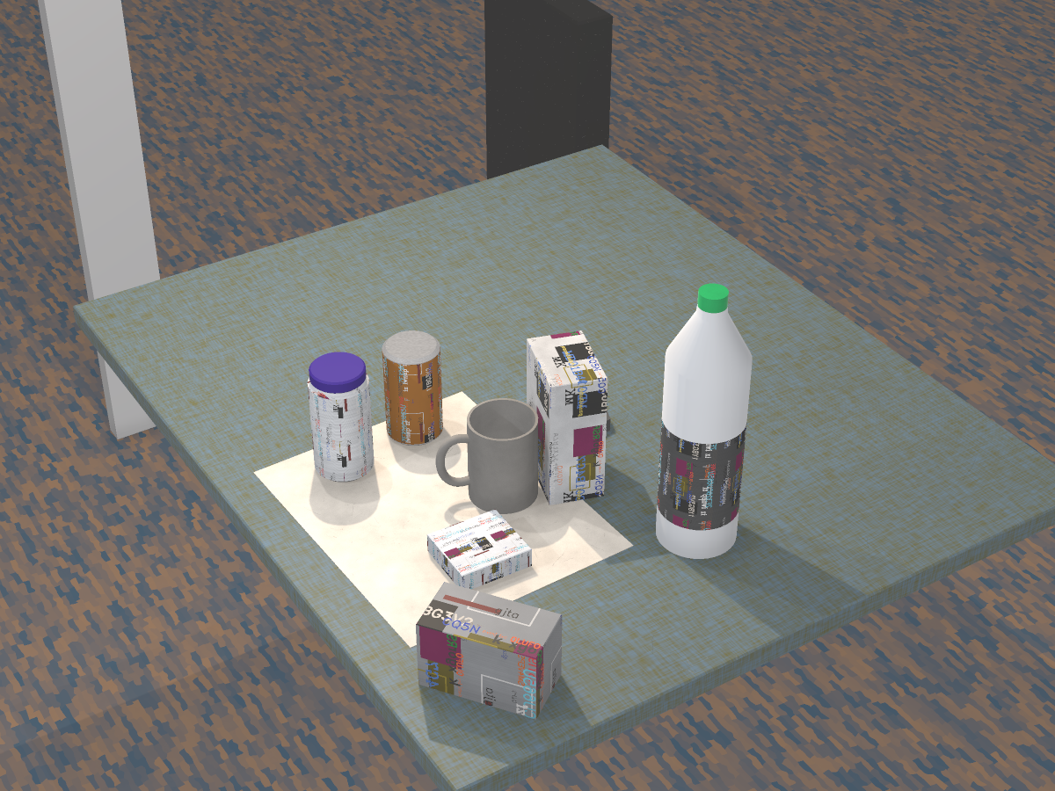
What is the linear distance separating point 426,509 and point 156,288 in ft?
1.939

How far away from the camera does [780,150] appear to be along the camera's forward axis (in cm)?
458.9

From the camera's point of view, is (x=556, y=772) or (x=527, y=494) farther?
(x=556, y=772)

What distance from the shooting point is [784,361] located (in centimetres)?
221.9

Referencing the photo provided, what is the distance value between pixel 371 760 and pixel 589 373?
3.951 feet

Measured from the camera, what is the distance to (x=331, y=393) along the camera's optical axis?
195.0cm

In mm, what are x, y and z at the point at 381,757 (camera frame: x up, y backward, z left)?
(-587, -2907, 237)

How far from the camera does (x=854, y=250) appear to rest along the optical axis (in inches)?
164.92

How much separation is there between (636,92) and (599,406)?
305.3cm

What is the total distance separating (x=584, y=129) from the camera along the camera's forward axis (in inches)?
121.75

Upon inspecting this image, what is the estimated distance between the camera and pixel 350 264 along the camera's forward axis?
7.890ft

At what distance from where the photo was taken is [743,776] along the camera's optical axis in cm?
287.4

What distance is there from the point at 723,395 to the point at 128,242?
1.862m

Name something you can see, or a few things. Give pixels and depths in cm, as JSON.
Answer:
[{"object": "can", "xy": [412, 388], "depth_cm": 202.5}]

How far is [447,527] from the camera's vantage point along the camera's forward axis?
75.63 inches

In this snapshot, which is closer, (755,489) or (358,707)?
(755,489)

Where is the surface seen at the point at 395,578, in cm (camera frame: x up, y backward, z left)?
(-19.3, -189.1, 14.0)

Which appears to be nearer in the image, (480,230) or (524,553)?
(524,553)
